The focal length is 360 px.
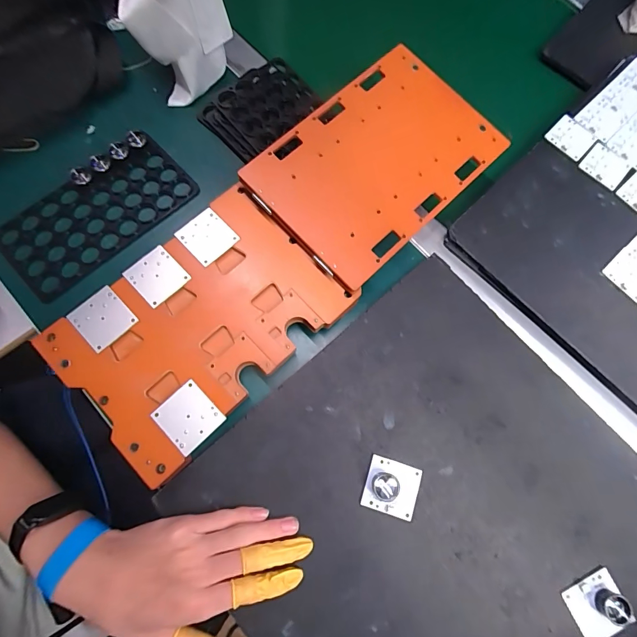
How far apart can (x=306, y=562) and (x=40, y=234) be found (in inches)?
16.21

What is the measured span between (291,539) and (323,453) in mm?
73

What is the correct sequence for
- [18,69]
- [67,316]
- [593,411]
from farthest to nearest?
[18,69]
[593,411]
[67,316]

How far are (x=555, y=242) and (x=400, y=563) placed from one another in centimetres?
35.8

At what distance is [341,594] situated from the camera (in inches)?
12.12

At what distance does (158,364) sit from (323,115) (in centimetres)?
28.8

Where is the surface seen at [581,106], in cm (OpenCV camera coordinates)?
(31.6, -25.5, 43.7)

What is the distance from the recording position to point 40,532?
297mm

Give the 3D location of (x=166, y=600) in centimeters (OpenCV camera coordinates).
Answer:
(-11.4, 21.3, 27.4)

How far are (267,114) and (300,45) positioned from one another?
0.763 meters

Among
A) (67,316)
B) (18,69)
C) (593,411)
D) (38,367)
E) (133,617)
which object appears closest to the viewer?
(133,617)

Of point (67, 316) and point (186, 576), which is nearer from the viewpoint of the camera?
point (186, 576)

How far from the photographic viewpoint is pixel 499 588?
313 millimetres

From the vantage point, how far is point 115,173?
1.285ft

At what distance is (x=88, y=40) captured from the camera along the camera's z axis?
40.4 cm

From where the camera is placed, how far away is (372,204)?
348 mm

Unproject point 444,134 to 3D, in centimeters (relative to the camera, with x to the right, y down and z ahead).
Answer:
(12.8, -18.7, 36.9)

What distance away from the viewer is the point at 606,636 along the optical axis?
30.4 cm

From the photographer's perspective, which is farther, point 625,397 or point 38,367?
point 38,367

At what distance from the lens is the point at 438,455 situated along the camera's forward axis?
339 millimetres

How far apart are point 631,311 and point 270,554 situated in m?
0.421

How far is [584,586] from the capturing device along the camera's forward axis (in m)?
0.315

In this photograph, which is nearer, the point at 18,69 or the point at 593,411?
the point at 593,411
